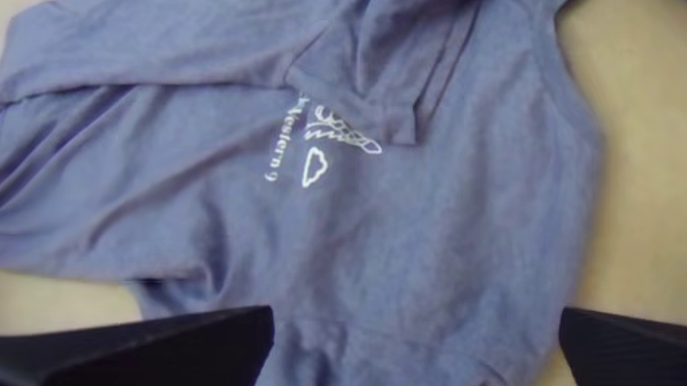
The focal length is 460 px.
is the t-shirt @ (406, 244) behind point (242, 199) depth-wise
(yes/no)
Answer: no
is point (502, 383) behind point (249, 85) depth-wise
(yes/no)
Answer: no
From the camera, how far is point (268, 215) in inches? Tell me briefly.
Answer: Along the camera's viewing axis, point (268, 215) is 11 inches out.
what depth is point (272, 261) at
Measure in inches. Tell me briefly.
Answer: The distance from the camera to point (272, 261) is 10 inches.
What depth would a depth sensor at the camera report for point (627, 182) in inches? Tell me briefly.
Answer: Relative to the camera, point (627, 182) sits at a depth of 9 inches.
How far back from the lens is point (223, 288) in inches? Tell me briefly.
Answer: In camera coordinates, point (223, 288) has a depth of 10 inches.
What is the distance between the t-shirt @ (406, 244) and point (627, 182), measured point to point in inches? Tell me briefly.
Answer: Measured in 3D, the distance from the t-shirt @ (406, 244) to point (627, 182) is 5 inches.
